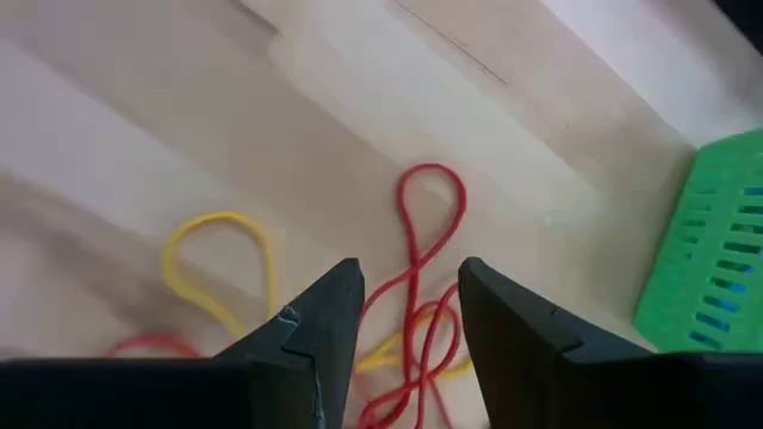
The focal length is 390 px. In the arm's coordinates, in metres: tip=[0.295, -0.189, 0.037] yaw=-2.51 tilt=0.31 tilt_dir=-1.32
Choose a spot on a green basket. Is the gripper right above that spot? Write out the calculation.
Green basket: pixel (700, 305)
Spot straight below the gripper: (392, 251)
Offset right in the picture ~ 0.113 m
Offset up in the picture ~ -0.018 m
Picture right, in the arm's axes = (cos(yaw), sin(yaw)) = (cos(-2.51), sin(-2.51)) = (-0.807, -0.590)
Picture up, in the arm's axes = (-sin(yaw), cos(yaw)) = (0.590, -0.807)
Move = offset right * picture right + offset up * picture up = 0.113 * (-0.807, -0.590) + (-0.018) * (0.590, -0.807) = (-0.102, -0.052) m
Target = tip + move = (0.295, -0.189) + (-0.102, -0.052) = (0.193, -0.241) m
Length of the move = sqrt((-0.102)**2 + (-0.052)**2) = 0.114 m
Lined up (within 0.02 m)? 0.114 >= 0.02, so no
